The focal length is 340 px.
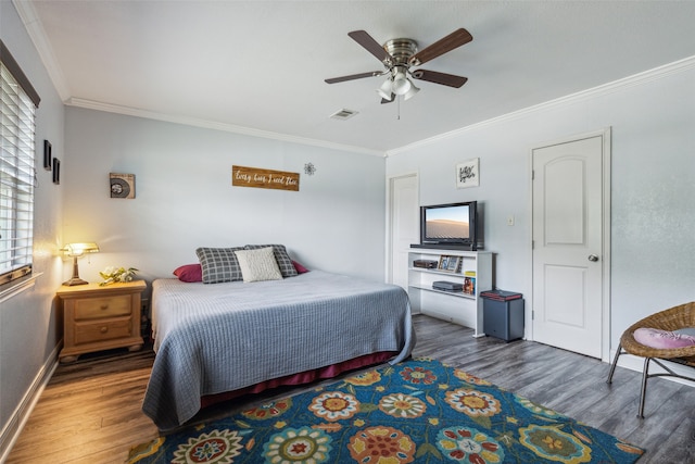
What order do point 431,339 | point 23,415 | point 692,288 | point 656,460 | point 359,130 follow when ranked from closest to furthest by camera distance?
point 656,460
point 23,415
point 692,288
point 431,339
point 359,130

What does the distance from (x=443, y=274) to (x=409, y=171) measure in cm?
164

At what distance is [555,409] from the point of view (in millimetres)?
2119

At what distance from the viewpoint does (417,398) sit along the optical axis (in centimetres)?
223

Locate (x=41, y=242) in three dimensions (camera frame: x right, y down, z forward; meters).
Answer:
(-2.18, 0.08, 2.41)

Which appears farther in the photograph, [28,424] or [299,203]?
[299,203]

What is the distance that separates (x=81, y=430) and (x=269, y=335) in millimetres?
1106

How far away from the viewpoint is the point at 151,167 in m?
3.67

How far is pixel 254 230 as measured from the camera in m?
4.28

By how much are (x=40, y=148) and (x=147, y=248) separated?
57.1 inches

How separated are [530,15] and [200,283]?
3411 mm

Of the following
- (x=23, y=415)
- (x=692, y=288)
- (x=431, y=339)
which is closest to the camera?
(x=23, y=415)

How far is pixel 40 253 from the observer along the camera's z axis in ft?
7.77

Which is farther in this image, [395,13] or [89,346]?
[89,346]

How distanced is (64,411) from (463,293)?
11.6ft

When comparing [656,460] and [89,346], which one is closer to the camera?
[656,460]

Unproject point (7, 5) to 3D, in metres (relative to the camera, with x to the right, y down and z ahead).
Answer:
(-1.79, -1.19, 1.77)

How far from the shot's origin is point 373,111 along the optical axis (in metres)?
3.61

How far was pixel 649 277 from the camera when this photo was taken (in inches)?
105

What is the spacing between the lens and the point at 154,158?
3.69 meters

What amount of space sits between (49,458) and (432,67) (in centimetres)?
338

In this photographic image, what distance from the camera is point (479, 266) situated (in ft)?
11.9

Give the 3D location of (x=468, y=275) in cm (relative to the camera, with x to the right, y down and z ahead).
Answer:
(138, 49, 384)
